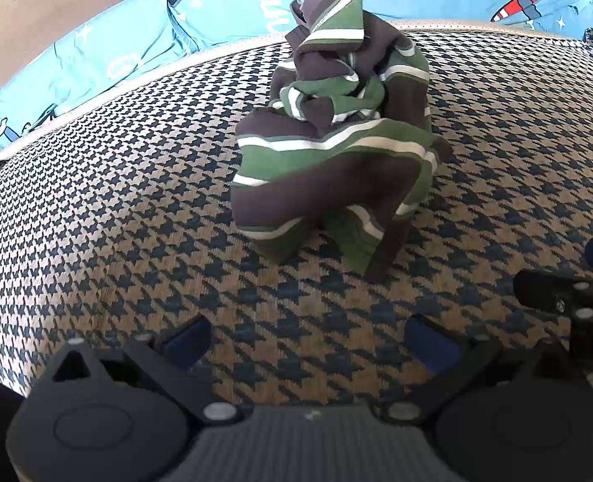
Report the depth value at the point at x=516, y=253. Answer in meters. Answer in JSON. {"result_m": 0.151}
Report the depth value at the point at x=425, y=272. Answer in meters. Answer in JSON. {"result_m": 0.158}
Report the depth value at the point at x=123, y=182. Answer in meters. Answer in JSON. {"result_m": 0.281}
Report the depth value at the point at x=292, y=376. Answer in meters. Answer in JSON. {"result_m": 0.141}
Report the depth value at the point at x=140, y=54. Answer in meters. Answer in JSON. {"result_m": 0.426}
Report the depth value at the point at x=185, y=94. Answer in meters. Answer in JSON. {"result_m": 0.359}
